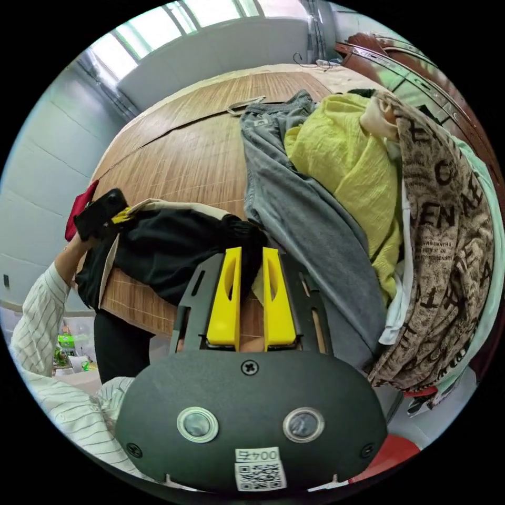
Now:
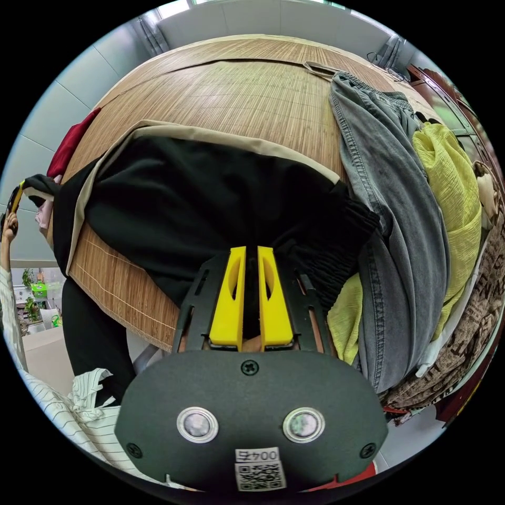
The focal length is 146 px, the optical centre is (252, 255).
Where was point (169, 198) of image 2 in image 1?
[156, 244]
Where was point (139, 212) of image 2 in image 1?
[142, 255]
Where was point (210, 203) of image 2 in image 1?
[174, 242]
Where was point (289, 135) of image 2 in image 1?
[215, 185]
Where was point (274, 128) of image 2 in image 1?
[206, 183]
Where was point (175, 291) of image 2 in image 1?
[164, 293]
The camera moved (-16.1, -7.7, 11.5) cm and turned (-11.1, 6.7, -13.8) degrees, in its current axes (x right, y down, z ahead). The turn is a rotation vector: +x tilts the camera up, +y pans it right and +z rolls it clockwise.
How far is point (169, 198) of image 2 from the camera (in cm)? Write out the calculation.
Match in image 1: (156, 244)
Lens distortion: too large to triangulate
Depth by eye ~ 19.3 cm
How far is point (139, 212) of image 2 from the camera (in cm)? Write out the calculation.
Match in image 1: (142, 255)
Lens distortion: too large to triangulate
Depth by eye ~ 19.3 cm
